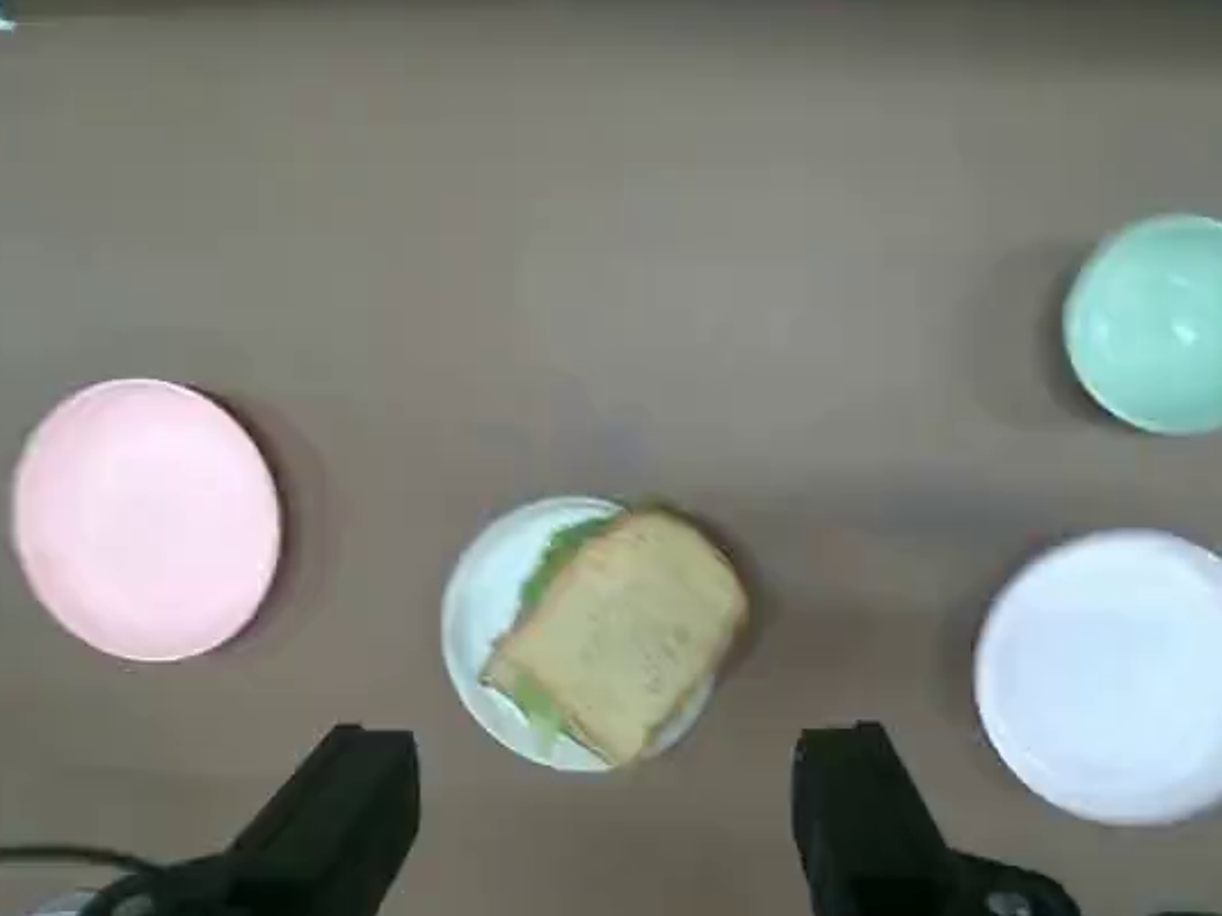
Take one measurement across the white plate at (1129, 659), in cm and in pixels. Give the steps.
True span ~ 18.9 cm
Edges: (1131, 531), (1131, 823)
Apparent span = 823 - 531 = 292 px
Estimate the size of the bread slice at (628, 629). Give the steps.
True span ~ 13.6 cm
Edges: (561, 709), (705, 540)
Apparent span = sqrt((705 - 561)**2 + (709 - 540)**2) = 222 px
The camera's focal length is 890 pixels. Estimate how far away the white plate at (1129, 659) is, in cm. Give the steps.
Depth = focal length * true span / apparent span = 890 * 18.9 / 292 = 57.6 cm
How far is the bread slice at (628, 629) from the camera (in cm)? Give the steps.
Depth = focal length * true span / apparent span = 890 * 13.6 / 222 = 54.5 cm
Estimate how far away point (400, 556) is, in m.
0.619
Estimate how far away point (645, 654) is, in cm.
53.4
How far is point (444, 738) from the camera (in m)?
0.626
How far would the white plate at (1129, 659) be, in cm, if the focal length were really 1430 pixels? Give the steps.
Depth = focal length * true span / apparent span = 1430 * 18.9 / 292 = 92.6 cm
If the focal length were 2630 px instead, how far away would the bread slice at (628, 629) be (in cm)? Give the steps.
Depth = focal length * true span / apparent span = 2630 * 13.6 / 222 = 161.1 cm
